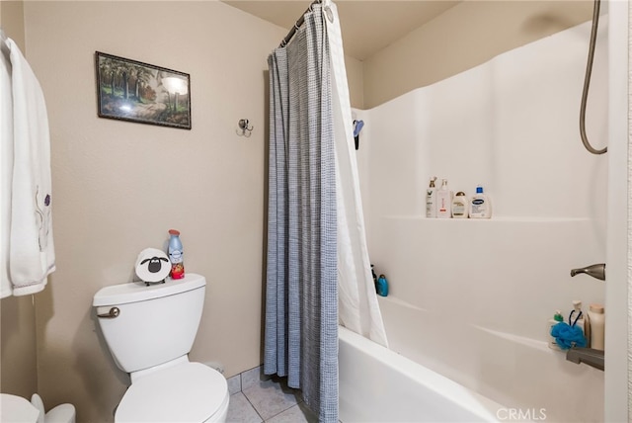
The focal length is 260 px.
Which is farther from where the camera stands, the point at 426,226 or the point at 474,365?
the point at 426,226

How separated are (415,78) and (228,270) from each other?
1.86 metres

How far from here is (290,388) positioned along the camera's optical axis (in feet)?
5.24

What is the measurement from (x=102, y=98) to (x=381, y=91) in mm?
1875

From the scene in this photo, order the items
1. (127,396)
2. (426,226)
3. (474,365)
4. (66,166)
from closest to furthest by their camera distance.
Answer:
(127,396), (66,166), (474,365), (426,226)

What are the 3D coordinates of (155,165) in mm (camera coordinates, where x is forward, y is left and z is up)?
(1366, 835, 239)

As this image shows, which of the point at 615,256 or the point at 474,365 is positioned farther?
the point at 474,365

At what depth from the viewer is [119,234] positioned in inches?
50.6

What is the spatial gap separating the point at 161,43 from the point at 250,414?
2.02m

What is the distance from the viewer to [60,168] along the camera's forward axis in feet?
3.82

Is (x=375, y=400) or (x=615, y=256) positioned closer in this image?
(x=615, y=256)

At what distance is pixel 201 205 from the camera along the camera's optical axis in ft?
4.91

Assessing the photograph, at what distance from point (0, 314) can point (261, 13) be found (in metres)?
1.91

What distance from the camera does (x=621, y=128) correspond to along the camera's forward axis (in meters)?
0.46

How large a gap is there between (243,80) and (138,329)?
4.74 feet

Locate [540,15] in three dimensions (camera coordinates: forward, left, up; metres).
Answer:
(1.36, -1.16, 1.02)

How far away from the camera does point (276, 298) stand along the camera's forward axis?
1.51m

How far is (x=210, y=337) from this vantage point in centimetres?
152

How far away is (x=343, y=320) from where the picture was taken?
1323 mm

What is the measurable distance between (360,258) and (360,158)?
1135 millimetres

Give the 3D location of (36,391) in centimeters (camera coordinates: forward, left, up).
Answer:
(111, 118, -76)

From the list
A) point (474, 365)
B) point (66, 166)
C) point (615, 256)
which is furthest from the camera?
point (474, 365)

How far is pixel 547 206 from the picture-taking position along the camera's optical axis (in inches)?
49.8
